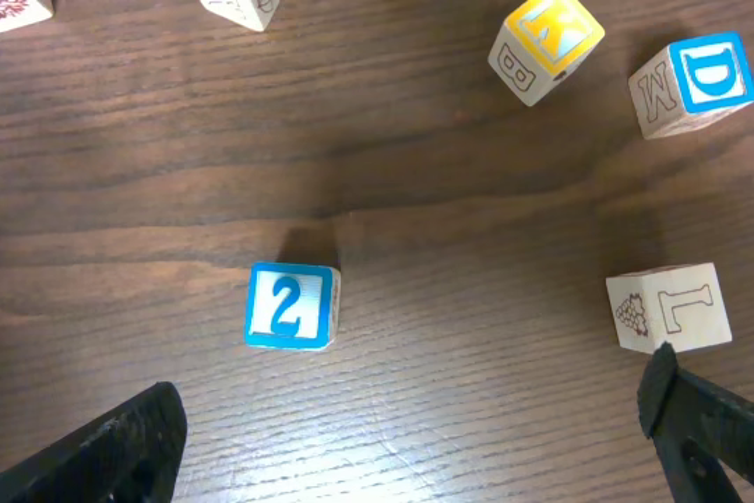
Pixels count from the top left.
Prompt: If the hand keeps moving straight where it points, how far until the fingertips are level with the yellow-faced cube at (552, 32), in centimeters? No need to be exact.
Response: 13 cm

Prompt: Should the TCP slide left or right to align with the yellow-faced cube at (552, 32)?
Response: Right

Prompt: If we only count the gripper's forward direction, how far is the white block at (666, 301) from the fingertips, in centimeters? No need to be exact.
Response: 7 cm

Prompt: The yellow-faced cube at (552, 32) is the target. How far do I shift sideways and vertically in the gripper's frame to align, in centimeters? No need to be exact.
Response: 6 cm right, then 8 cm up

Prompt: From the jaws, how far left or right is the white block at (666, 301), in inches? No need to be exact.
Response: 4 in right

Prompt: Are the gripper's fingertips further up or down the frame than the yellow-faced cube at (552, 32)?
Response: Down

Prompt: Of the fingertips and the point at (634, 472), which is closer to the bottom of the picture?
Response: The point at (634, 472)

